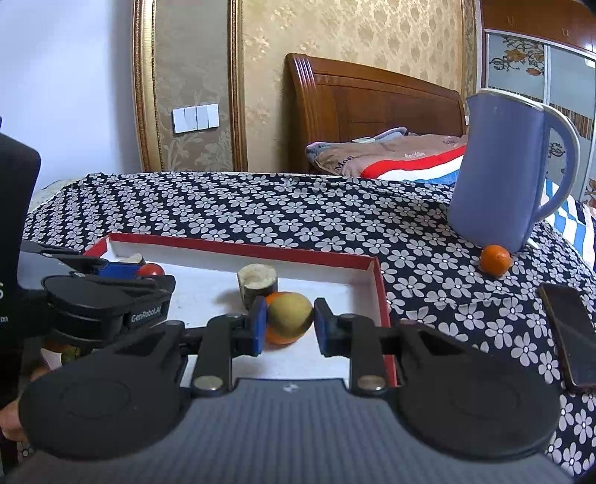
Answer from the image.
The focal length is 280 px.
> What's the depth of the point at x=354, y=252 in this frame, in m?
0.333 m or so.
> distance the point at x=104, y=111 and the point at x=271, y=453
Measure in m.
It comes to 1.109 m.
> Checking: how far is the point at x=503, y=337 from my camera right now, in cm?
Approximately 19.7 cm.
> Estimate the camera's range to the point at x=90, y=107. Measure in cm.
72.6 cm.
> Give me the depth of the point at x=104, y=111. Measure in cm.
Maybe 77.1 cm.
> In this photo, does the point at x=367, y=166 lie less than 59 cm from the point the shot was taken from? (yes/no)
no
